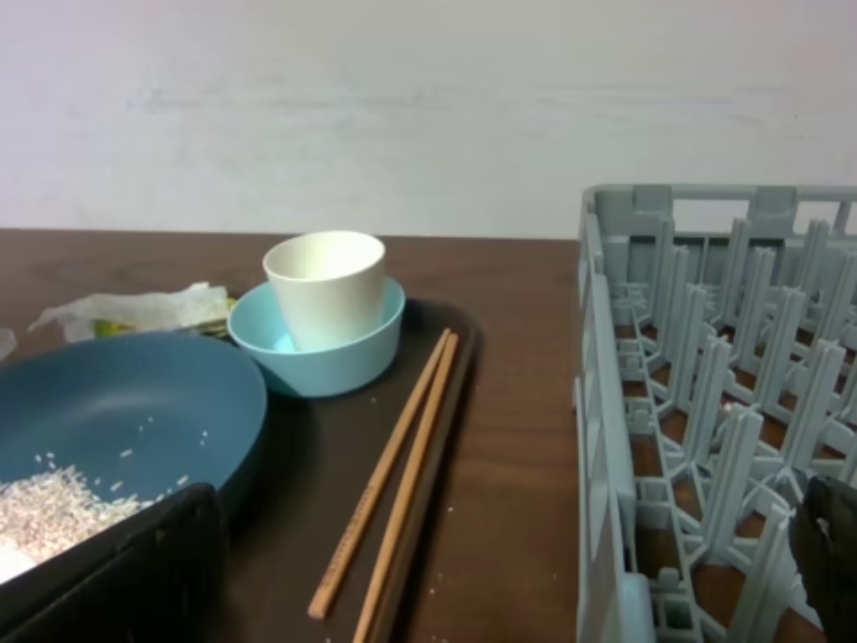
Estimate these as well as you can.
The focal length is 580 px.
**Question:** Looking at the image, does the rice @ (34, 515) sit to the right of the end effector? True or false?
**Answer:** False.

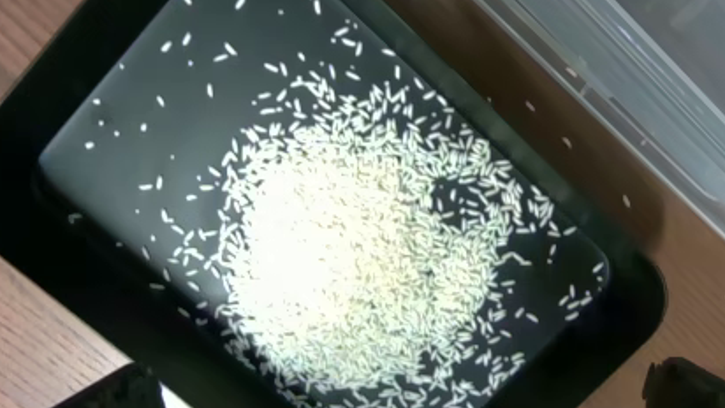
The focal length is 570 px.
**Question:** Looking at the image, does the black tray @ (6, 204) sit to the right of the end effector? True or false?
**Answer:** False.

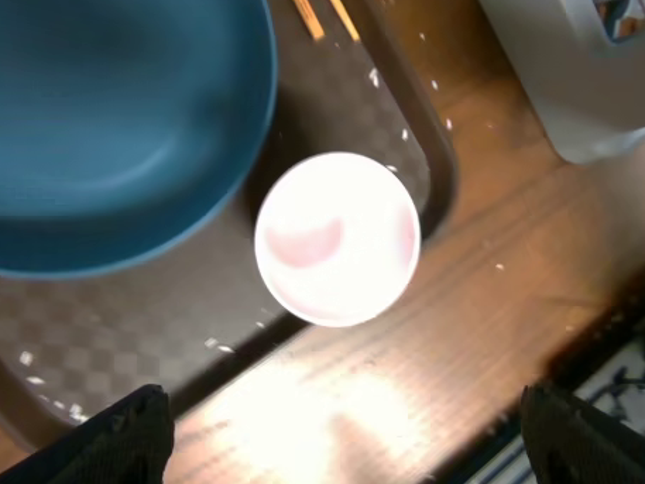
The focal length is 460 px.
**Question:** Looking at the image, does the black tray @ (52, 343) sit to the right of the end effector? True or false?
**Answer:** False.

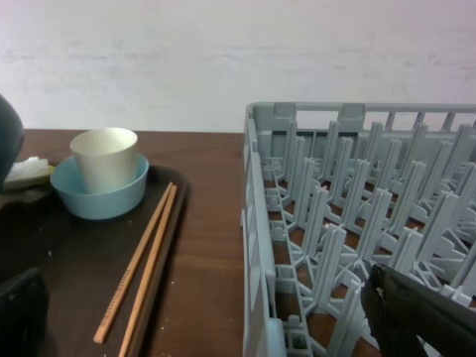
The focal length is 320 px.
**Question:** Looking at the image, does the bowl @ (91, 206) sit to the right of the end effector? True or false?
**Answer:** False.

